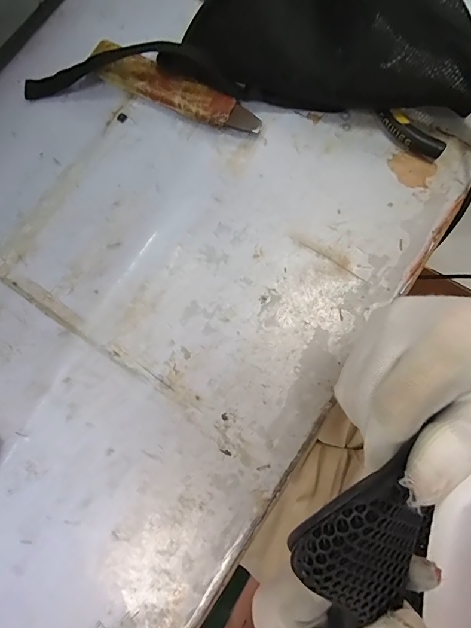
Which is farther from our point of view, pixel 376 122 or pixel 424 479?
pixel 376 122

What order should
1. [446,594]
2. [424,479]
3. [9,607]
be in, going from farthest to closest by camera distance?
[446,594] → [9,607] → [424,479]

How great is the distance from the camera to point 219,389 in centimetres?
31.1

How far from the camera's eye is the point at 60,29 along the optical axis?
0.381 m

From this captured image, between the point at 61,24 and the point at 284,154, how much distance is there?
285 millimetres

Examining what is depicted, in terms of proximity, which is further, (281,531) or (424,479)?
(281,531)

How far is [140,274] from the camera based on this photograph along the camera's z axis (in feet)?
1.084

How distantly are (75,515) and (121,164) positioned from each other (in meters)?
0.324

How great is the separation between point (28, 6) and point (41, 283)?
0.924 ft

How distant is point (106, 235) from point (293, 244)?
17.8 cm

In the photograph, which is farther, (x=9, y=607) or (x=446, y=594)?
(x=446, y=594)

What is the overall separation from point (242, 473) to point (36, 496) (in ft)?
0.577

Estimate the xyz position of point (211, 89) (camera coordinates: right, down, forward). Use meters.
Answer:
(-0.024, -0.219, 0.344)

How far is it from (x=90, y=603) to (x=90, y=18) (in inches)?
22.06

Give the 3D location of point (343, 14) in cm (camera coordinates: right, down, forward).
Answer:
(9.5, -26.2, 30.8)

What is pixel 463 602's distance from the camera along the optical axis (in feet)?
1.003

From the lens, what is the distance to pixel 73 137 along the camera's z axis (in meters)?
0.355

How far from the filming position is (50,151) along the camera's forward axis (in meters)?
0.354

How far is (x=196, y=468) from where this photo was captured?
30.0 cm

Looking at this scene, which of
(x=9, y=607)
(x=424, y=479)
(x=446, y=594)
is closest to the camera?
(x=424, y=479)

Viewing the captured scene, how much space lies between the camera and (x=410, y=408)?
15.4 centimetres

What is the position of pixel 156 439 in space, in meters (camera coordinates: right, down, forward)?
(-0.068, 0.108, 0.305)

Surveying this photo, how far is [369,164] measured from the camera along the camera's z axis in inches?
13.53
